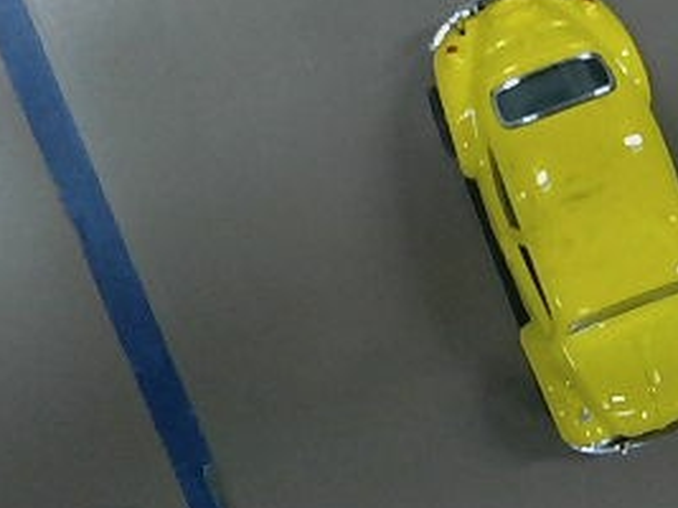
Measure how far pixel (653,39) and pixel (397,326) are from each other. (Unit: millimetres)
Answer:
About 93 mm apart.
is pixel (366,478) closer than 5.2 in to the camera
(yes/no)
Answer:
No
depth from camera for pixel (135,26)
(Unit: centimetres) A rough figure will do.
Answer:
Close to 27 cm.
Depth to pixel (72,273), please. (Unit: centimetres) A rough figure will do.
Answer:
Somewhere near 29 cm.
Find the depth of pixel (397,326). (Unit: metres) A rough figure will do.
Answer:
Maybe 0.29 m.
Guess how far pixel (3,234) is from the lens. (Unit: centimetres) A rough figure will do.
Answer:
Roughly 29 cm from the viewpoint.
